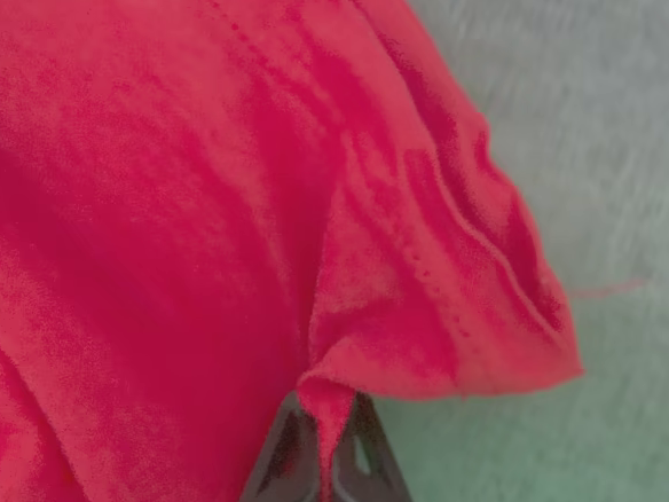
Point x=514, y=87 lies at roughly 12.0 centimeters from the camera.
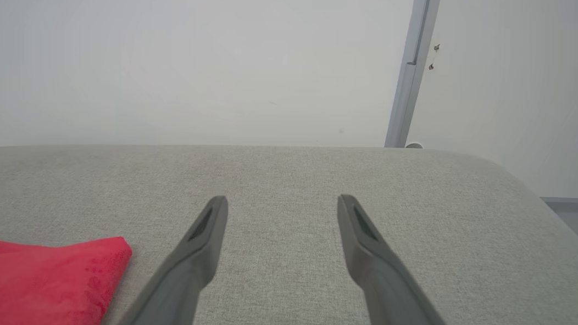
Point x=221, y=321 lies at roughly 21.1 centimeters from the camera.
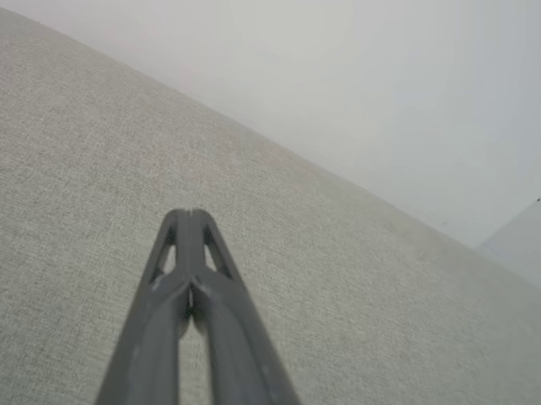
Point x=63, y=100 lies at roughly 29.6 centimeters from the camera.
